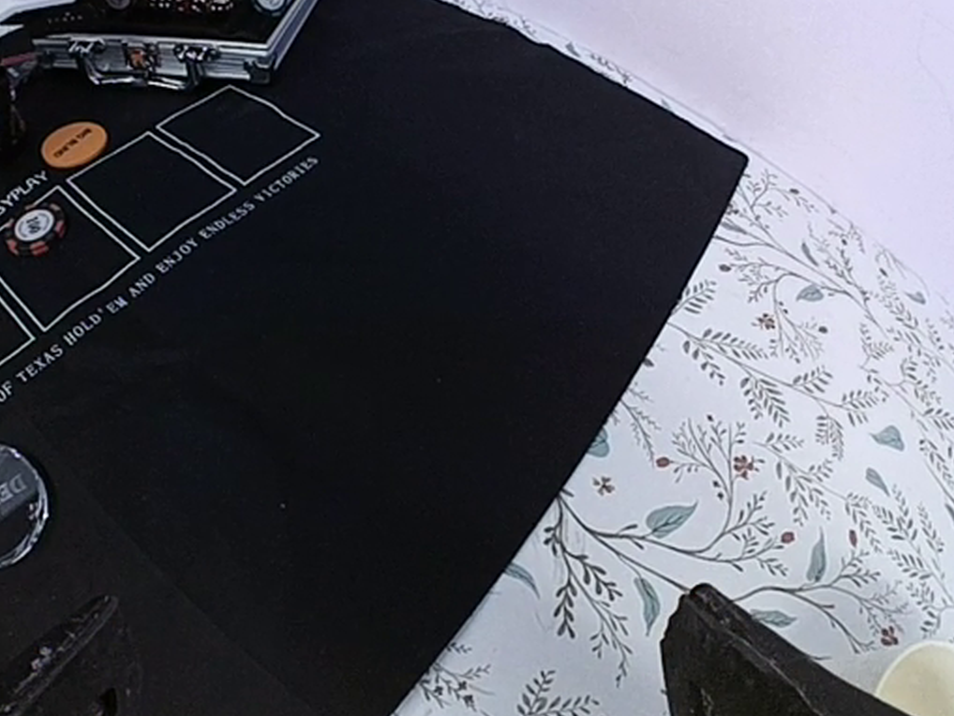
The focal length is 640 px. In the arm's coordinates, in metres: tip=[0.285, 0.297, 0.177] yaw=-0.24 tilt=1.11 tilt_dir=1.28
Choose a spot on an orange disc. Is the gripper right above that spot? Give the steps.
Orange disc: at (79, 143)
Going straight down, the gripper lands at: (363, 699)
Gap right in the image ≈ -0.205 m
Gap up in the image ≈ 0.327 m
Image right, in the arm's axes = (cos(yaw), sin(yaw)) = (cos(-0.24), sin(-0.24)) = (0.971, -0.238)
Image up, in the arm's axes = (-sin(yaw), cos(yaw)) = (0.238, 0.971)
Move = gap right × image right + gap up × image up = -0.205 × (0.971, -0.238) + 0.327 × (0.238, 0.971) = (-0.121, 0.366) m
Target = tip + move = (0.285, 0.297) + (-0.121, 0.366) = (0.164, 0.663) m
Distance to move = √((-0.121)² + 0.366²) = 0.385 m
Lined up (within 0.02 m)? 0.385 ≥ 0.02, so no
